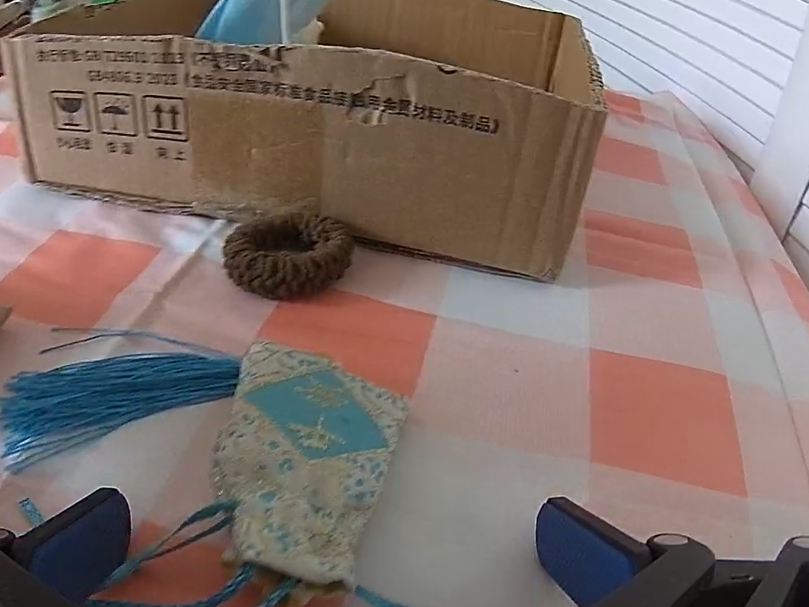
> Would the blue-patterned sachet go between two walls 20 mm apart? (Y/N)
N
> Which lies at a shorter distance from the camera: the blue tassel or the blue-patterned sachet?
The blue-patterned sachet
